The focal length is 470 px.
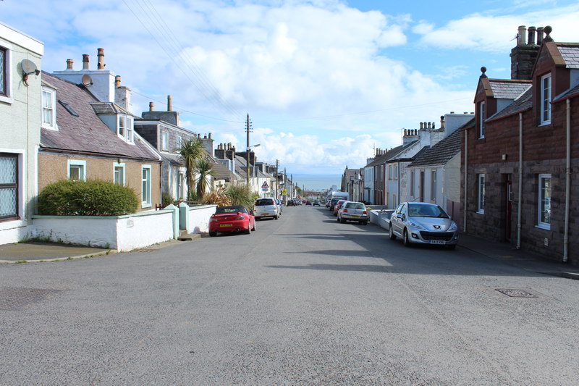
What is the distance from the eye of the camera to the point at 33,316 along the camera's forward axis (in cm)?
630

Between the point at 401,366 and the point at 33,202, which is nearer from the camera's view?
the point at 401,366

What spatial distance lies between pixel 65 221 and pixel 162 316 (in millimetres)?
8737

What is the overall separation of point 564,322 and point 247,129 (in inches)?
1630

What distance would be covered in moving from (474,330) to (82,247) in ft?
36.7

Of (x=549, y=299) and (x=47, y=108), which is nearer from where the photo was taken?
(x=549, y=299)

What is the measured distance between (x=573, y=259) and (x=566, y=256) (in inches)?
8.9

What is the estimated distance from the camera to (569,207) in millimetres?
12586

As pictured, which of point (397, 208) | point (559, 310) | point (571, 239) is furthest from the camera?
point (397, 208)

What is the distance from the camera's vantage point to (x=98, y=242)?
44.7 feet

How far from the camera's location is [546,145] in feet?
45.9

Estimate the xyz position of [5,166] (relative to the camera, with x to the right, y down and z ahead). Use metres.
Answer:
(-7.93, -0.75, 13.13)

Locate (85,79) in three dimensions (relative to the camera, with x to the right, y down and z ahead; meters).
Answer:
(-10.52, -5.85, 24.22)

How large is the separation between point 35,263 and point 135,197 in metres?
4.81

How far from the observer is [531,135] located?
15.0m

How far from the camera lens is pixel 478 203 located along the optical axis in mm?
20594

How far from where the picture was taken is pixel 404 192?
39.0m

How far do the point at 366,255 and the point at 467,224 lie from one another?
9784 millimetres

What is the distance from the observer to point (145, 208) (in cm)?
2273

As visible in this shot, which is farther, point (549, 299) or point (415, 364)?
point (549, 299)

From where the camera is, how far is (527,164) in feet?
49.9

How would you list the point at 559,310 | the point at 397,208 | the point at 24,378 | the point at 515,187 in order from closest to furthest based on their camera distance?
1. the point at 24,378
2. the point at 559,310
3. the point at 515,187
4. the point at 397,208

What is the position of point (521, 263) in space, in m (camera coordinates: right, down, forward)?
(6.43, 1.95, 13.05)
